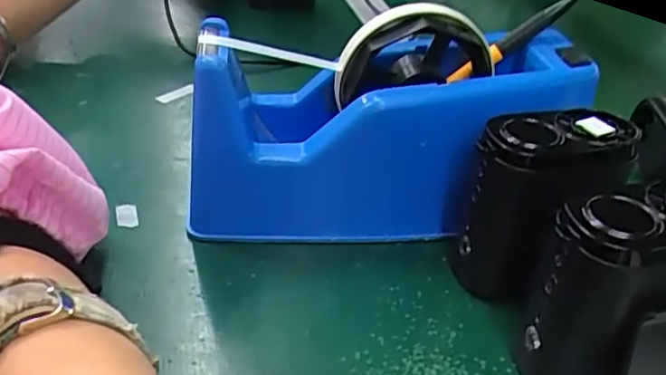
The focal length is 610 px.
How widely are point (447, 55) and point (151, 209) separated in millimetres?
174

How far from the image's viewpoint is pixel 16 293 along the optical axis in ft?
0.584

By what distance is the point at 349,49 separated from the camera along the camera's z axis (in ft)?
0.986

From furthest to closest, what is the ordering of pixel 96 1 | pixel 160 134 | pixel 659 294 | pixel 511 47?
1. pixel 96 1
2. pixel 160 134
3. pixel 511 47
4. pixel 659 294

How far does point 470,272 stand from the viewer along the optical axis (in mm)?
288

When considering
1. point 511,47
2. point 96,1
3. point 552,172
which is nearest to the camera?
point 552,172

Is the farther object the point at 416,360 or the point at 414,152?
the point at 414,152

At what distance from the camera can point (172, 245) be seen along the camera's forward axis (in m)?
0.298

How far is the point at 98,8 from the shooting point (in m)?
0.527

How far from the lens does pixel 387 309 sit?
0.908 ft

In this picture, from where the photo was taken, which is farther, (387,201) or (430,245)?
(387,201)

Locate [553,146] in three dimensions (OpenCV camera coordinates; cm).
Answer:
(9.1, -1.7, 25.0)

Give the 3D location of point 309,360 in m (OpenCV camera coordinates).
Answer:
(-0.010, 0.071, 0.252)

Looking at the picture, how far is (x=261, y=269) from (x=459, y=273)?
3.74 inches

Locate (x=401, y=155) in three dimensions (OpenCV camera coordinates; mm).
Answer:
(36, -17, 321)

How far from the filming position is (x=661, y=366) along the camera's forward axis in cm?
22.7

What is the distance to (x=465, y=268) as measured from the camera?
289 mm

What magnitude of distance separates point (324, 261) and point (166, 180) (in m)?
0.110

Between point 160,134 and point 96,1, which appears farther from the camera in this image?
point 96,1

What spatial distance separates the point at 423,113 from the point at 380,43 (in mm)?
39

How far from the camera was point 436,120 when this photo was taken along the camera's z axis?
11.82 inches

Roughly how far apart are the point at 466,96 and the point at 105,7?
366 mm

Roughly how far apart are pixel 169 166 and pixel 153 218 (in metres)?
0.055
